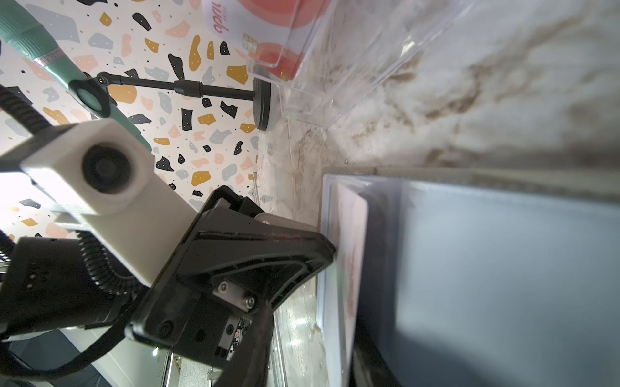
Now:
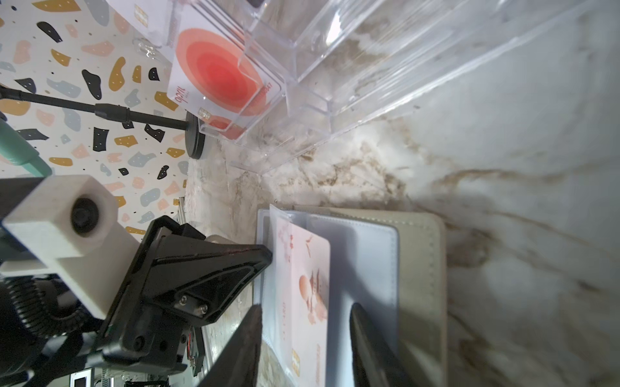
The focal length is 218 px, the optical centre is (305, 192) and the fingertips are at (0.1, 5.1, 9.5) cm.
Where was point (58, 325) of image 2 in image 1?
[120, 283]
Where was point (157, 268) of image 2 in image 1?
[198, 242]
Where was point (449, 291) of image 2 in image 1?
out of view
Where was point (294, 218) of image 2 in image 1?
[371, 189]
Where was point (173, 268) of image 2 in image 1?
[212, 246]
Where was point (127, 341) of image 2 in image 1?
[151, 323]
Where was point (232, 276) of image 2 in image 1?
[283, 269]
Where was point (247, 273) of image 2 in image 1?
[299, 270]
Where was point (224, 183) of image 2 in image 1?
[287, 151]
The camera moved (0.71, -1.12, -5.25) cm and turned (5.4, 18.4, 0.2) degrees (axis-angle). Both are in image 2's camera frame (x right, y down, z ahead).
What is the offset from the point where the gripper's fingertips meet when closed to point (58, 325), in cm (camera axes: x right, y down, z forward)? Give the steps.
Match in image 1: (120, 283)
Lens distortion: small
Without the rotation = (120, 283) rotated by (-5.4, -18.4, -0.2) degrees = (-75, 362)
Parallax in x = -75 - 58 = -133 px
Pixels from centre = -75 - 305 = -380 px
Depth = (focal length * move right - pixels from centre * move ahead) / parallax = (218 * 0.71 - (-380) * (-5.25)) / (-133) = (154.78 - 1995) / (-133) = -1840.22 / (-133) = 13.8 cm
Right of the camera ~ -15.7 cm
Down from the camera ~ 7.9 cm
From the fingertips = (right, down, depth) - fingertips = (-15.7, 7.9, 13.8) - (0.1, 5.1, 9.5) = (-15.8, 2.8, 4.3) cm
Is that point where the fingertips would close? no
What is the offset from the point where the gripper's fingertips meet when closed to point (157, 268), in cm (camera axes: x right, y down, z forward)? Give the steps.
Match in image 1: (198, 242)
Lens distortion: small
Without the rotation = (198, 242) rotated by (-5.4, -18.4, -0.2) degrees = (85, 282)
Parallax in x = 85 - 157 = -72 px
Pixels from centre = 85 - 305 = -220 px
Depth = (focal length * move right - pixels from centre * move ahead) / parallax = (218 * 0.71 - (-220) * (-5.25)) / (-72) = (154.78 - 1155) / (-72) = -1000.22 / (-72) = 13.9 cm
Right of the camera ~ -9.5 cm
Down from the camera ~ 4.5 cm
From the fingertips = (right, down, depth) - fingertips = (-9.5, 4.5, 13.9) - (0.1, 5.1, 9.5) = (-9.6, -0.6, 4.4) cm
Is that point where the fingertips would close? no
